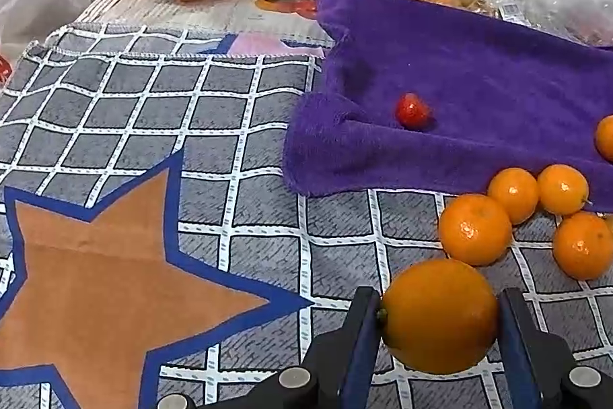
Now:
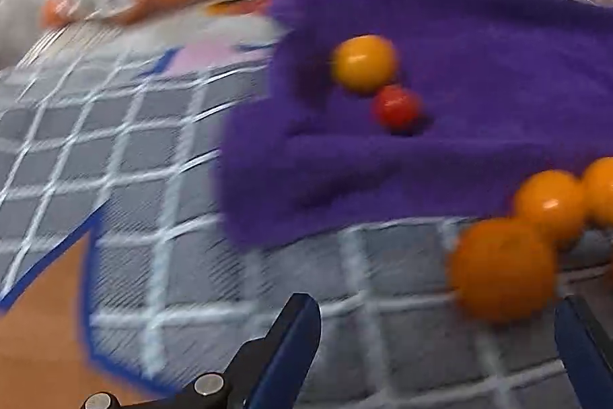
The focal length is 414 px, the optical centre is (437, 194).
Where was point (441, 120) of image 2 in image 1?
[443, 123]
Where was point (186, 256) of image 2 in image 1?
[253, 193]
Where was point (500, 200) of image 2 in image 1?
[481, 185]
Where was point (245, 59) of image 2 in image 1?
[295, 53]
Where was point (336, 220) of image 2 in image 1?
[365, 183]
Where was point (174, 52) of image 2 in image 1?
[233, 36]
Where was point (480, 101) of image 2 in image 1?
[473, 113]
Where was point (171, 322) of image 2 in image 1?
[241, 235]
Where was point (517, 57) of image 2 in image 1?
[507, 81]
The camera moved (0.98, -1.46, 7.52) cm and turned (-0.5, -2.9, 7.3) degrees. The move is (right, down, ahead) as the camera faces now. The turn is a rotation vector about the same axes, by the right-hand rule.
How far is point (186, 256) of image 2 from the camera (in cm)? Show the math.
Match in image 1: (253, 193)
Lens distortion: too large to triangulate
Depth ≈ 14.0 cm
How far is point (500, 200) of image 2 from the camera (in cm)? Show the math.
Match in image 1: (481, 185)
Lens distortion: small
Corrected for the turn = (481, 185) rotated by (0.5, 2.9, -7.3) degrees = (501, 174)
Shift in y = 174 - 200 = -26 px
Pixels from centre = 174 - 194 = -20 px
Depth = (focal length × move down - pixels from centre × move ahead) / shift = (414 × (-1.46) - (-20) × 7.52) / (-26) = (-604.44 - (-150.4)) / (-26) = -454.04 / (-26) = 17.5 cm
